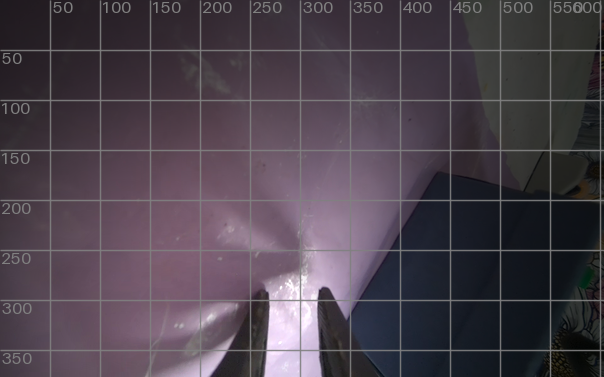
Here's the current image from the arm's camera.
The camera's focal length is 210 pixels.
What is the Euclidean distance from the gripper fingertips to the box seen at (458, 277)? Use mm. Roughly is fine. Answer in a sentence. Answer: That's about 93 millimetres.
